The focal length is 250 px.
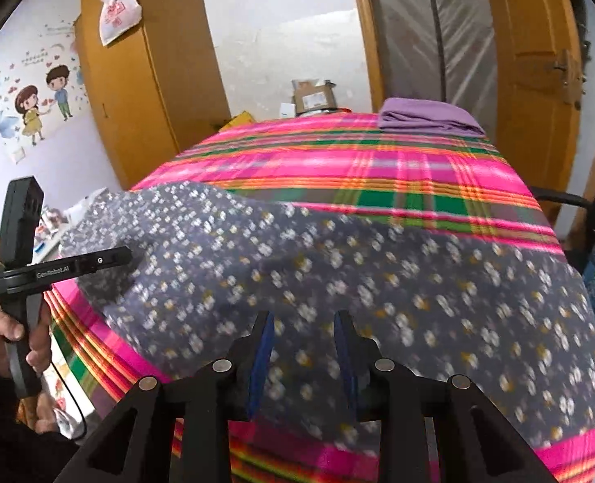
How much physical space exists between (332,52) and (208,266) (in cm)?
142.1

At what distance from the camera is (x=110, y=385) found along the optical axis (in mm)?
128

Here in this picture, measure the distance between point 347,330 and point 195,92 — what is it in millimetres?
1592

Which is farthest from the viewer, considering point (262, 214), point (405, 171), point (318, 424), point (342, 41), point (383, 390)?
point (342, 41)

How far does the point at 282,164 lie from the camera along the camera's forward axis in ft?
1.23

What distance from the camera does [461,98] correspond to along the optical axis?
118.2cm

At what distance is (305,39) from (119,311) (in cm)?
152.2

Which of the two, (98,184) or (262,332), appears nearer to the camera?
(262,332)

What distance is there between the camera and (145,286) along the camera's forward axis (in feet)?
0.67

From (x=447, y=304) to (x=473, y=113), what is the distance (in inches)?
68.77

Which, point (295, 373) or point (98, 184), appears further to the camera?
point (98, 184)

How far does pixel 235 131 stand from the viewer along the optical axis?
2.303ft

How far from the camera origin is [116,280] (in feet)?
0.73

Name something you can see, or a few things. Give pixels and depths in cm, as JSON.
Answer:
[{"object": "pink plaid bedcover", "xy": [369, 167], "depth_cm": 31.5}, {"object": "folded purple cloth", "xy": [426, 116], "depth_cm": 41.7}, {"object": "grey floral garment", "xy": [348, 273], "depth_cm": 16.5}]

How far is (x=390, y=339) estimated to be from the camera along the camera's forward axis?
4.85 inches

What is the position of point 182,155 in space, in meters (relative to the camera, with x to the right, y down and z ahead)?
(-0.313, -0.235, 0.613)

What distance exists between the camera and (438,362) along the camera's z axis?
105mm

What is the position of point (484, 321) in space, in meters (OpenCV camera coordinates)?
(0.109, 0.046, 0.113)
